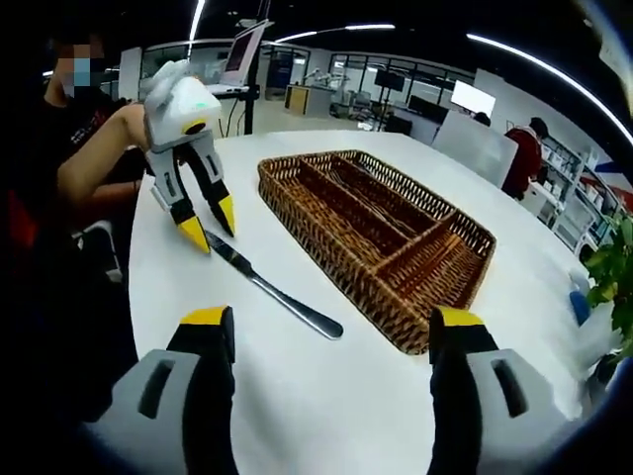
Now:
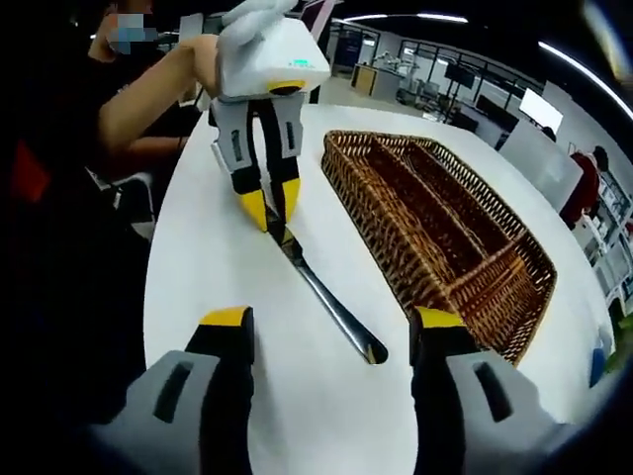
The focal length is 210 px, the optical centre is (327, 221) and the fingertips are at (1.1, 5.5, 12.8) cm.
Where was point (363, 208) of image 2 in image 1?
[296, 220]
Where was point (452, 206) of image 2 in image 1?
[380, 204]
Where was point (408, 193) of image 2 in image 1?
[337, 201]
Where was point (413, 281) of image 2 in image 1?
[346, 269]
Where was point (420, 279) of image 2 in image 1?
[350, 265]
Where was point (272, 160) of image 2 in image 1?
[205, 189]
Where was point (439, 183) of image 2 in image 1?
[365, 187]
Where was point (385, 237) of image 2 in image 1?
[316, 239]
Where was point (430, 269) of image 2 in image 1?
[356, 256]
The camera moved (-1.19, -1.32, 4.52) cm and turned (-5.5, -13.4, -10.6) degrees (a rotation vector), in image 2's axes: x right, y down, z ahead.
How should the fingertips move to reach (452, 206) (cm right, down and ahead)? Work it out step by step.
In image 1: (380, 204)
Lens distortion: too large to triangulate
Depth by eye ≈ 27.8 cm
Right of the camera ≈ 19.0 cm
Down from the camera ≈ -2.2 cm
Offset = (right, down, depth) - fingertips = (19.0, -2.2, 27.8) - (1.1, 5.5, 12.8) = (17.9, -7.7, 15.0) cm
Is that point where the fingertips would close? no
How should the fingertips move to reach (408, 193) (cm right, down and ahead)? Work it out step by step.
In image 1: (337, 201)
Lens distortion: too large to triangulate
Depth by eye ≈ 25.8 cm
Right of the camera ≈ 10.6 cm
Down from the camera ≈ -3.6 cm
Offset = (right, down, depth) - fingertips = (10.6, -3.6, 25.8) - (1.1, 5.5, 12.8) = (9.5, -9.1, 13.0) cm
Is that point where the fingertips would close? no
